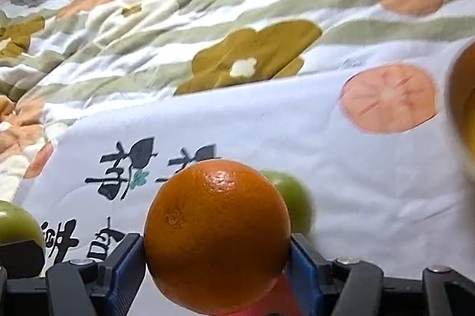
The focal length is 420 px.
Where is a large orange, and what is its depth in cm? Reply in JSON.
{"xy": [216, 234], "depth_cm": 11.8}
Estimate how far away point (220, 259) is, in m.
0.117
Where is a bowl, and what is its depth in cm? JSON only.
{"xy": [473, 75], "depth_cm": 26.8}
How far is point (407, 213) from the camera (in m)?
0.240
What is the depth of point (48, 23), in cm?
119.2
